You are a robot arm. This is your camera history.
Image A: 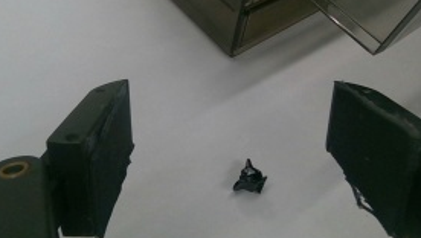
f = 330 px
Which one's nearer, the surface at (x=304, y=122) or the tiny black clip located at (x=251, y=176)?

It looks like the tiny black clip located at (x=251, y=176) is nearer.

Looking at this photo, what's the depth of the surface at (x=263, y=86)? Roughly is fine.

Approximately 0.20 m.

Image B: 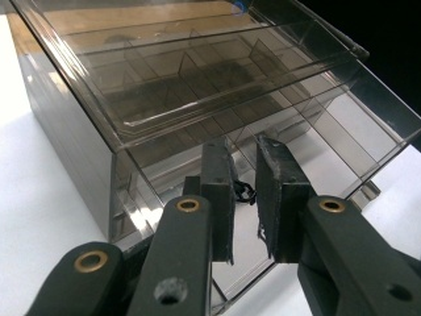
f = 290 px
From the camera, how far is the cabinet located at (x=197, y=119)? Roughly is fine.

Its depth is about 0.14 m.

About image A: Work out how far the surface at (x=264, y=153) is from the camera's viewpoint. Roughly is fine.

It's roughly 0.17 m from the lens.

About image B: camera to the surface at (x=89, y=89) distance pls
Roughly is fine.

0.13 m or so.

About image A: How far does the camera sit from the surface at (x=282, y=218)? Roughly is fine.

Close to 0.16 m.

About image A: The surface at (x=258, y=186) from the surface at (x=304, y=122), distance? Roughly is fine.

My estimate is 0.05 m.

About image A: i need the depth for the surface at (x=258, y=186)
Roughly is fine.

Depth: 0.16 m.

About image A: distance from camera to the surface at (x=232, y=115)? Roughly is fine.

Around 0.18 m.

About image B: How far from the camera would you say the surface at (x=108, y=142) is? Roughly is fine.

0.11 m.

